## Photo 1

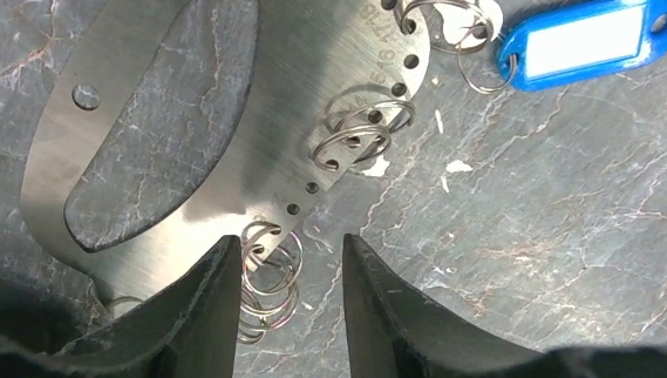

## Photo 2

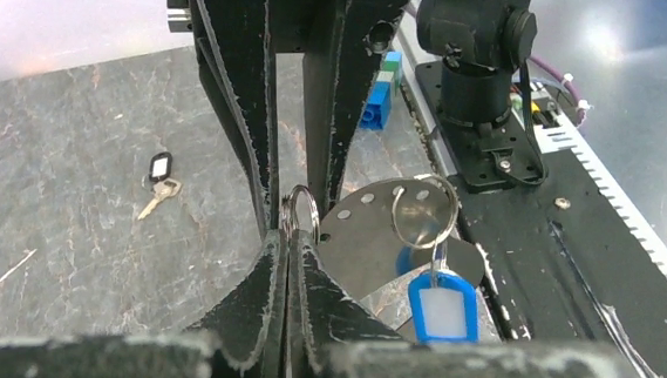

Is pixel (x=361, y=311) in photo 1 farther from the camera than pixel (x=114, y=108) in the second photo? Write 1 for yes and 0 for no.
0

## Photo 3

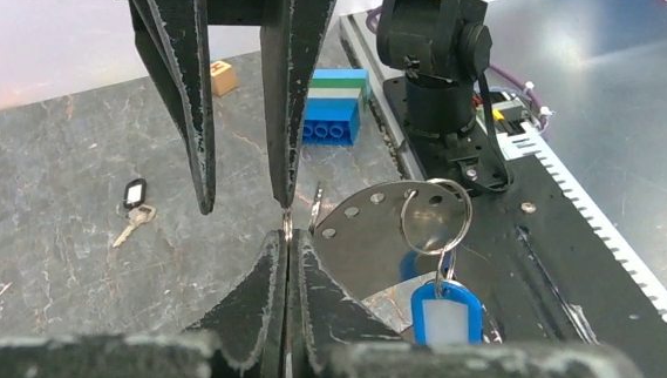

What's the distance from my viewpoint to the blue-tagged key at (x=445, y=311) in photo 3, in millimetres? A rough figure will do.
approx. 172mm

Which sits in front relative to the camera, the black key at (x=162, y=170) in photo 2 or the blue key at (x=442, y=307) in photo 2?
the blue key

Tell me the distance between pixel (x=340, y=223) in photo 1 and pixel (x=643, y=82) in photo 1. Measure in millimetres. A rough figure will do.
approx. 98mm

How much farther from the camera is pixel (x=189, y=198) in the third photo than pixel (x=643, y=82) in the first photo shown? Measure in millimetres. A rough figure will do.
341mm

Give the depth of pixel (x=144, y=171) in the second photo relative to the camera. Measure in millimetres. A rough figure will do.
approx. 504mm

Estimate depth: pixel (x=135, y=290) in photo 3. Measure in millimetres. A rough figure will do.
approx. 414mm

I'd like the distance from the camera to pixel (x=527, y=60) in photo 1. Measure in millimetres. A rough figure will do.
approx. 140mm

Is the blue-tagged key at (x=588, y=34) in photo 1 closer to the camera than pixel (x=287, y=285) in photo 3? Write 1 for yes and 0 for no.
0

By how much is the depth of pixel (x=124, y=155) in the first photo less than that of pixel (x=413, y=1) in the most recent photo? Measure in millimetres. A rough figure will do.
257mm

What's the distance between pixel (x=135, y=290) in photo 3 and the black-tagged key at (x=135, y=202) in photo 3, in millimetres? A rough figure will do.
approx. 109mm

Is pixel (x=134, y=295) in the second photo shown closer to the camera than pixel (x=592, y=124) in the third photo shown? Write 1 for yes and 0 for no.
1

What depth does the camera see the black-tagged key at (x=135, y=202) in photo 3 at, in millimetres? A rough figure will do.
approx. 489mm

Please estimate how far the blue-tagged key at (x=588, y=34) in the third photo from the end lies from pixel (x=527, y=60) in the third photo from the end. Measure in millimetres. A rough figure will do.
approx. 16mm

